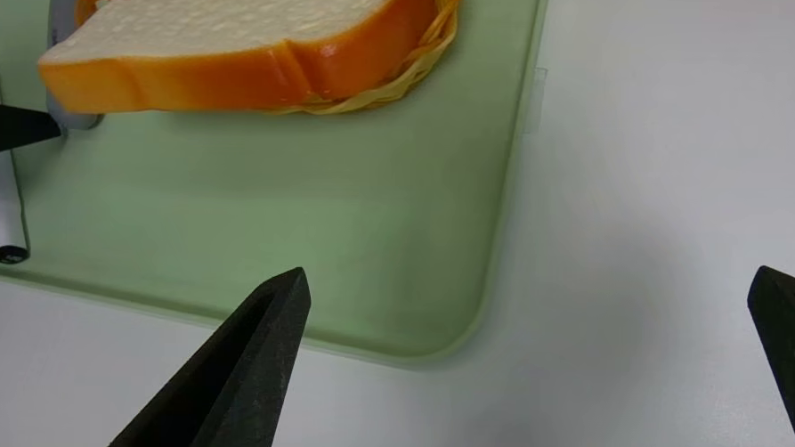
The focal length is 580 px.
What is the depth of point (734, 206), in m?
0.229
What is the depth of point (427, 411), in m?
0.250
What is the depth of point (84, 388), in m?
0.296
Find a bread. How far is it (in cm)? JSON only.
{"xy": [182, 47], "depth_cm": 19.8}
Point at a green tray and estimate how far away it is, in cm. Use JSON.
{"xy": [185, 203], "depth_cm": 29.2}
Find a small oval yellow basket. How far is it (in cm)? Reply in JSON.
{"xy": [439, 36], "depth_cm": 22.5}
